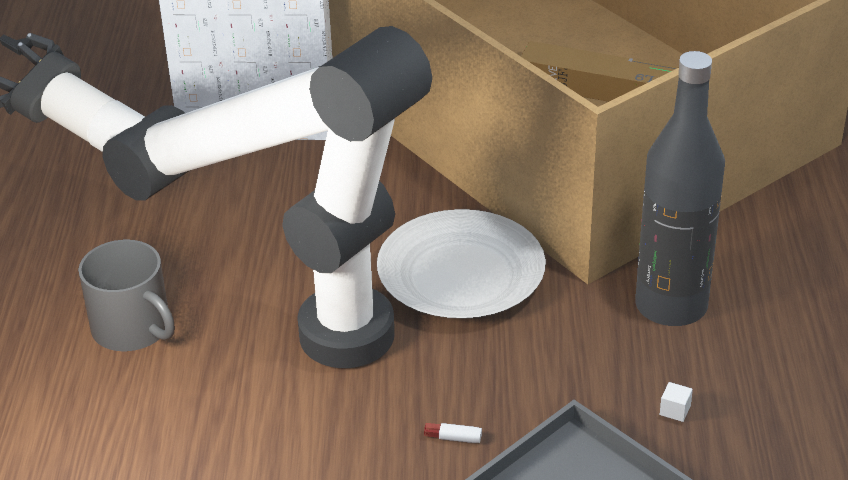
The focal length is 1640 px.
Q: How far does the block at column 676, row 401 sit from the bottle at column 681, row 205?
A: 0.6 ft
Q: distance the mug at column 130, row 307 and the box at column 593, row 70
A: 2.2 ft
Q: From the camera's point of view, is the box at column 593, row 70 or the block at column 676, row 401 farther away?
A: the box
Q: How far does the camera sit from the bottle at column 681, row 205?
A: 5.2 ft
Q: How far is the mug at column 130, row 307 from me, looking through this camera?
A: 5.4 ft
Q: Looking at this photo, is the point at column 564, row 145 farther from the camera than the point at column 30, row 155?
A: no
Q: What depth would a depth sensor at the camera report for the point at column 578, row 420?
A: 5.2 ft
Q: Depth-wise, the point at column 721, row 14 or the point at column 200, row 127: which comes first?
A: the point at column 200, row 127
